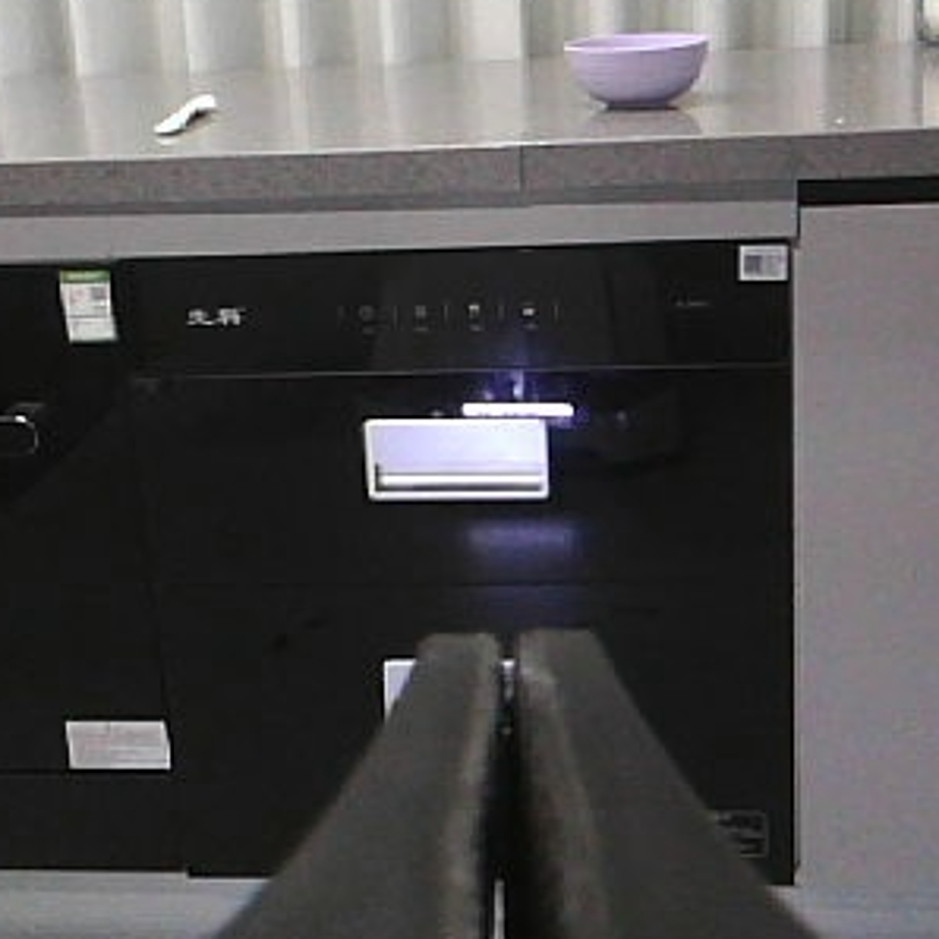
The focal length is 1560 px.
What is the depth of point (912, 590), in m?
1.368
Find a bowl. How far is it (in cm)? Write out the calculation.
Pixel: (622, 67)
Edges: (577, 75), (699, 64)
Size in pixels = √((699 - 577)² + (75 - 64)²) = 122 px
Actual size ≈ 11.0 cm
Distance = focal length × actual size / size in pixels = 1560 × 11.0 / 122 = 140.7 cm
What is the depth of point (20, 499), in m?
1.431
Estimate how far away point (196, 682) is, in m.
1.474
